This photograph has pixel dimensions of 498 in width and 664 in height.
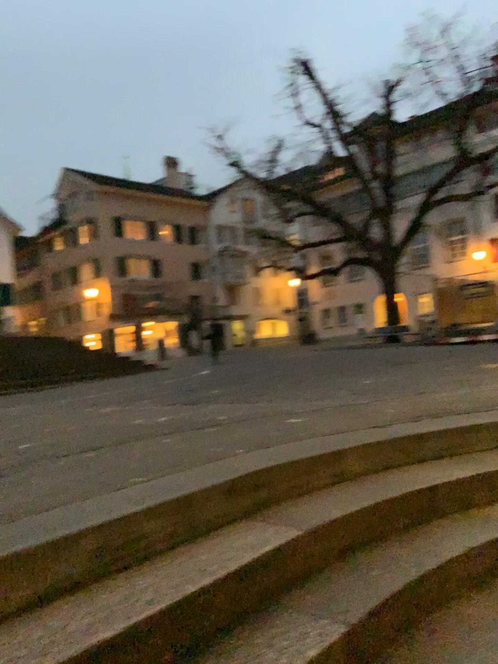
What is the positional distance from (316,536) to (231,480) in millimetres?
379

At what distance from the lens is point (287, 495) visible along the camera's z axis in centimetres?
240

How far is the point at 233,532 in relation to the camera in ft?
6.63

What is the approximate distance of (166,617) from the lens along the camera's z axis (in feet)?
4.93

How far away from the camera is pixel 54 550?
61.9 inches

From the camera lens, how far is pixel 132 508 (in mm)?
1803

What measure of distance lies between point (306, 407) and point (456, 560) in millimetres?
2571

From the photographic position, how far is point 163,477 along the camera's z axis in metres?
2.22

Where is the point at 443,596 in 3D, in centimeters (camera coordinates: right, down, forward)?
(68, 95, 194)

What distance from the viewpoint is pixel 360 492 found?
2.44 metres

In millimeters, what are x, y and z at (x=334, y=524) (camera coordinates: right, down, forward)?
(329, 756, 2102)

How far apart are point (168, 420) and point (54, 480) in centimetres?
211

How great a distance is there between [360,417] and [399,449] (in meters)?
0.81

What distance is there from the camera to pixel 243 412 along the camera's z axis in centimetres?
460

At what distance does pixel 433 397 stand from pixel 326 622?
9.79ft

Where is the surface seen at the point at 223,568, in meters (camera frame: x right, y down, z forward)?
(-0.07, 0.73, 1.67)

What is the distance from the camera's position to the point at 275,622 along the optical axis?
5.46 feet
